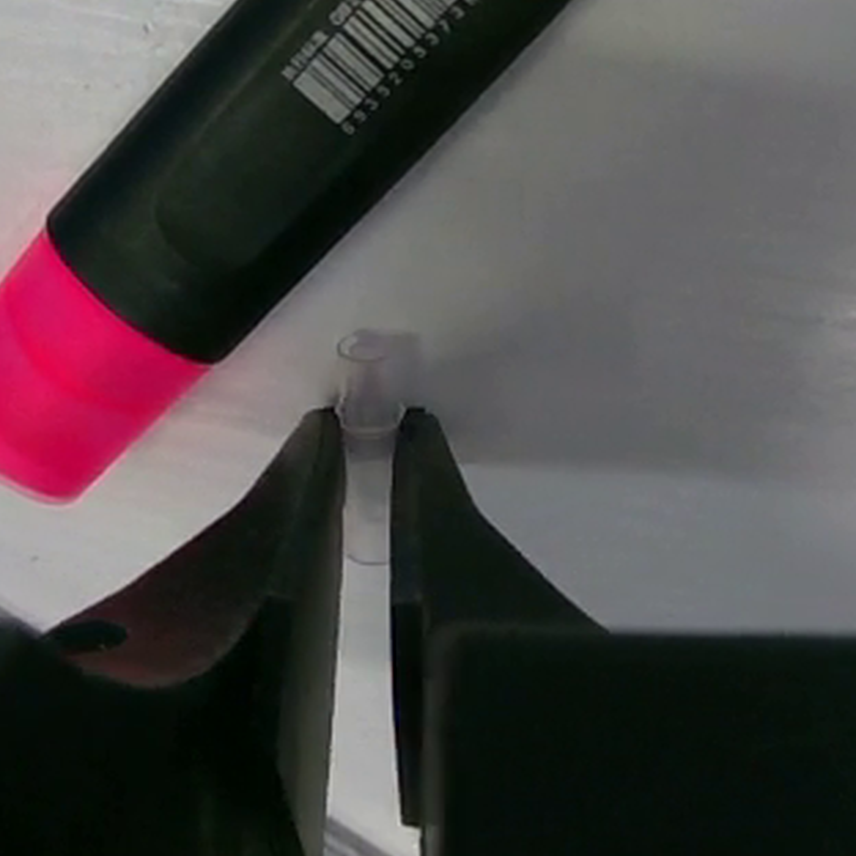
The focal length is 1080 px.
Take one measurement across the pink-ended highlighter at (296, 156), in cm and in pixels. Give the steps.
Real size ≈ 2.6 cm
Opposite edges: (189, 55), (361, 217)
Size in pixels = sqrt((361 - 189)^2 + (217 - 55)^2) = 236 px
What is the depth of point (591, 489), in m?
0.15
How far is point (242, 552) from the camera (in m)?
0.09
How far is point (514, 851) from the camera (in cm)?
3.0
